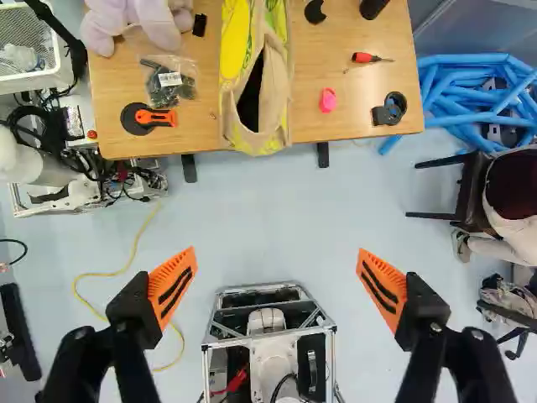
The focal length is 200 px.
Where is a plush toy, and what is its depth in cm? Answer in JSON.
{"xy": [161, 17], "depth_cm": 44.9}
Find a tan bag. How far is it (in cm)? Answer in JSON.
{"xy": [241, 132], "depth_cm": 34.6}
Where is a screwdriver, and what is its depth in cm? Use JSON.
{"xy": [358, 56], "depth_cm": 64.4}
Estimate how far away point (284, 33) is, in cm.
44.0
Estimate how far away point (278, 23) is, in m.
0.44
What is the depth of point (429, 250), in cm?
153.8
